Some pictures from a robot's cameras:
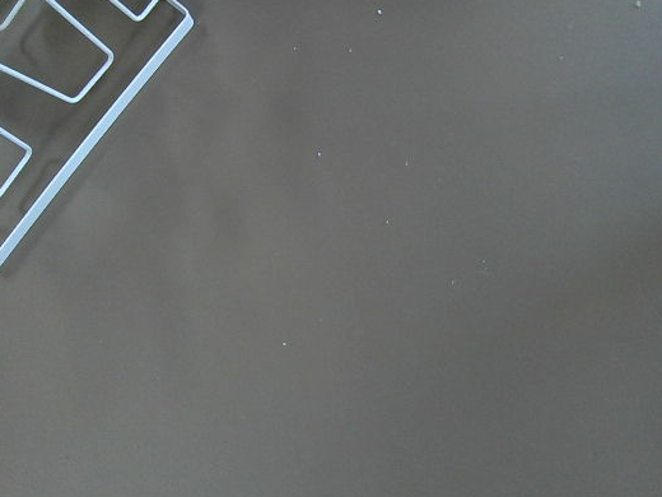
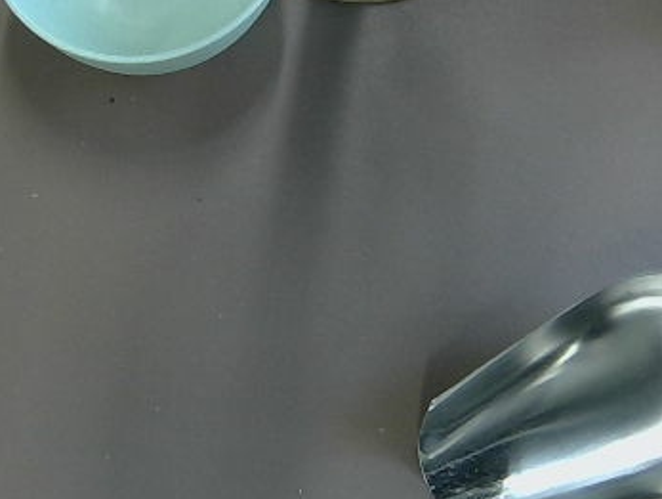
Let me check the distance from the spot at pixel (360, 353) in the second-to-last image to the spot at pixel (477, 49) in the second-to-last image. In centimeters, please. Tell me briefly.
Somewhere around 22.5 cm.
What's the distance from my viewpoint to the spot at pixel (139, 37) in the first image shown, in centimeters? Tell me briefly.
The camera is 41.3 cm from the spot at pixel (139, 37) in the first image shown.
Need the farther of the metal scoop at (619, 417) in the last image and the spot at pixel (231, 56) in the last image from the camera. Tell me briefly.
I think the spot at pixel (231, 56) in the last image.
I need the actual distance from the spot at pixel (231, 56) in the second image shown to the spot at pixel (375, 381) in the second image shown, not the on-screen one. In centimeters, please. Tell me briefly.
Best guess: 16.7 cm.
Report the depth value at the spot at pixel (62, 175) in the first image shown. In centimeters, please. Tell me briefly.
Around 40.4 cm.
